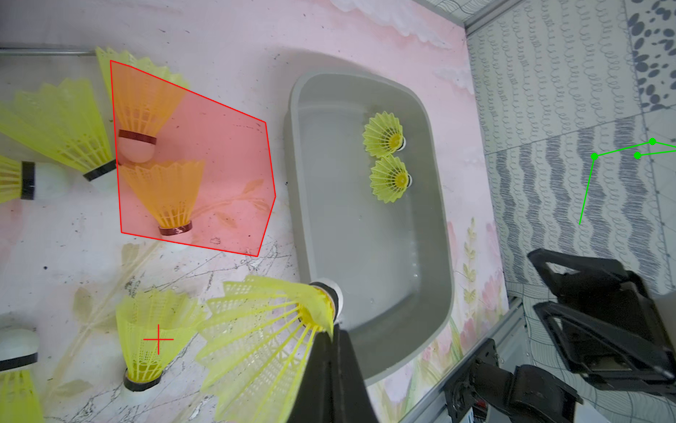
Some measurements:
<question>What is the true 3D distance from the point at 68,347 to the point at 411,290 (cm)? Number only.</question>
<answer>41</answer>
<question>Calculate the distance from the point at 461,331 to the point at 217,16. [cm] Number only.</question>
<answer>64</answer>
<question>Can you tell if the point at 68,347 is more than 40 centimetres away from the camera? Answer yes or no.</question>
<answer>No</answer>
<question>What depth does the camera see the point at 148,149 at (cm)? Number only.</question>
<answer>21</answer>
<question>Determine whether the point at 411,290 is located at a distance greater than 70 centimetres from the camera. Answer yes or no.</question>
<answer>No</answer>
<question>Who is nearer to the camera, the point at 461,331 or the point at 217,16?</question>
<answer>point at 217,16</answer>
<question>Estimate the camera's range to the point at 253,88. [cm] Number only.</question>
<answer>29</answer>
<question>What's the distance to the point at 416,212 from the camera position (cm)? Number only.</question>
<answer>43</answer>
